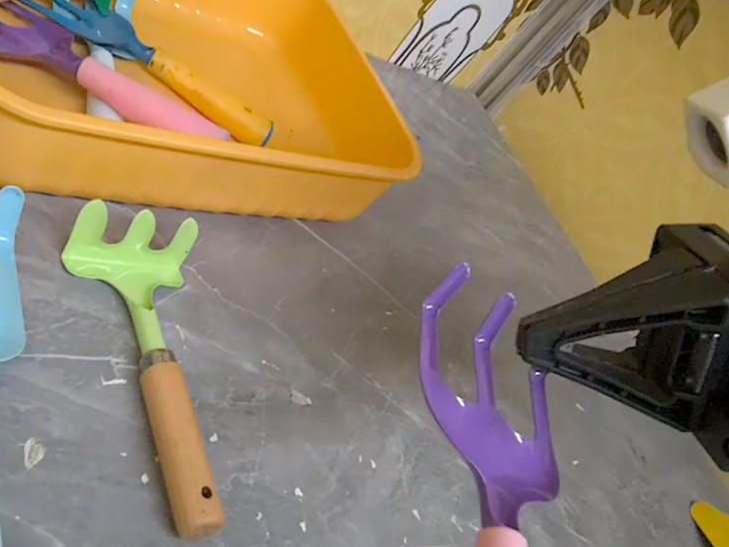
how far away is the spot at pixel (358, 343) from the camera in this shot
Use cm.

46.8 cm

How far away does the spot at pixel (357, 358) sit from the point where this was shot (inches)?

18.0 in

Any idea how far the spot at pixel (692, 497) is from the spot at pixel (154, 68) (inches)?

22.3 in

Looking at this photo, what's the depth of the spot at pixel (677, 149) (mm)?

844 mm

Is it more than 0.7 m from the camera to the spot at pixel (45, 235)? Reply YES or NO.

NO

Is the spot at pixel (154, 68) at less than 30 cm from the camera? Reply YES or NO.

NO

